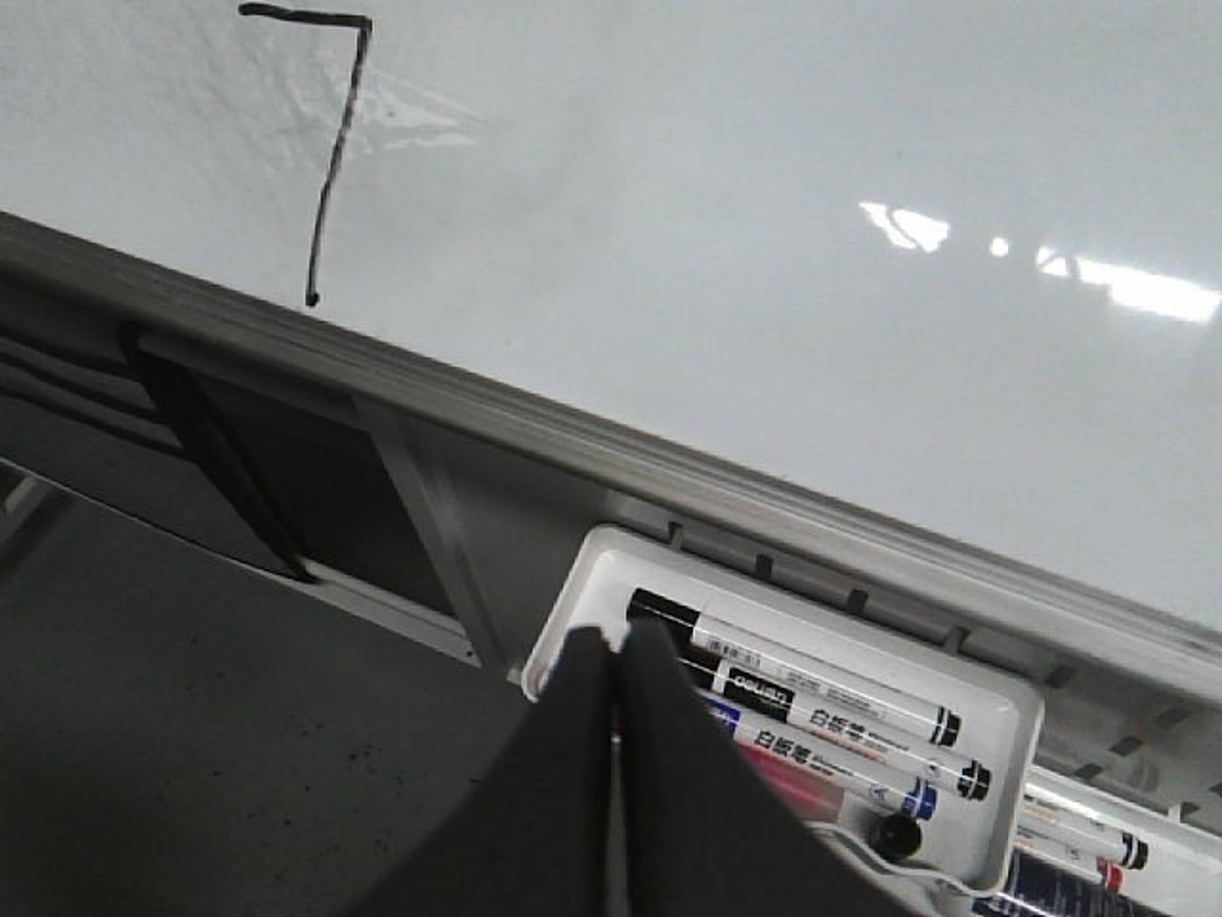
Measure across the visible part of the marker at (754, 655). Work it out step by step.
Actual size ≈ 14.3 cm
Edges: (628, 605), (957, 735)
Size in the image = √((957 - 628)² + (735 - 605)²) = 354 px
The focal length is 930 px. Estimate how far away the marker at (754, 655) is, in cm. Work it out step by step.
Depth = focal length · actual size / size in the image = 930 · 14.3 / 354 = 37.6 cm
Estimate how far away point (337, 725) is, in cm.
107.8
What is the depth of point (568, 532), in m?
0.449
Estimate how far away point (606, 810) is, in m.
0.080
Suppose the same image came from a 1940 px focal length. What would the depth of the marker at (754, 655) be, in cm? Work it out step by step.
Depth = focal length · actual size / size in the image = 1940 · 14.3 / 354 = 78.4 cm
